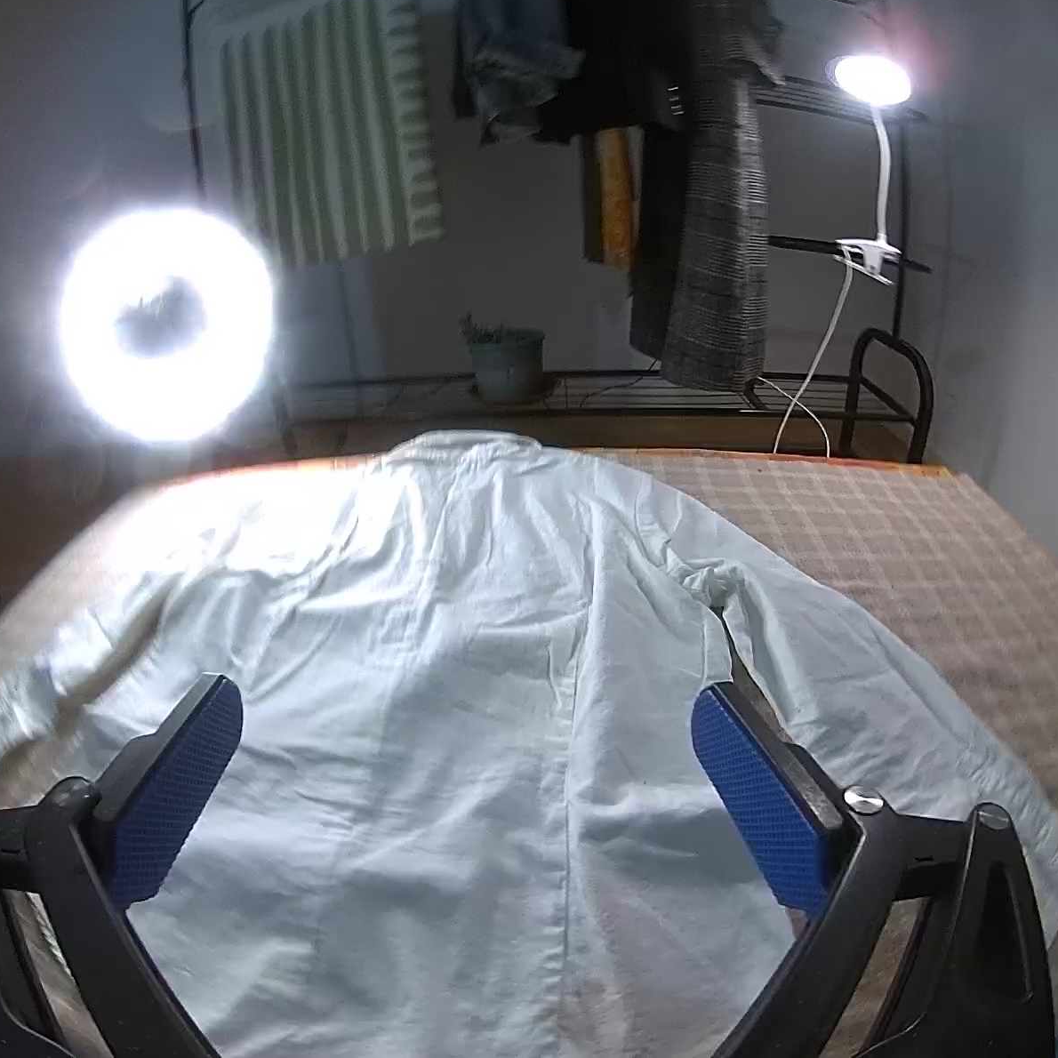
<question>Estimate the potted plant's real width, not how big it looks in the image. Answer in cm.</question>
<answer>The physical width of the potted plant comes out to 12.0 centimeters.</answer>
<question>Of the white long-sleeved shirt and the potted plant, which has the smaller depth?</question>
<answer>The white long-sleeved shirt and the potted plant differ in depth, and the closer of them is the white long-sleeved shirt.</answer>
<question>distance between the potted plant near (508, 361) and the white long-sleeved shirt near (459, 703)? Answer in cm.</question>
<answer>The distance from the potted plant to the white long-sleeved shirt is 66.4 centimeters.</answer>
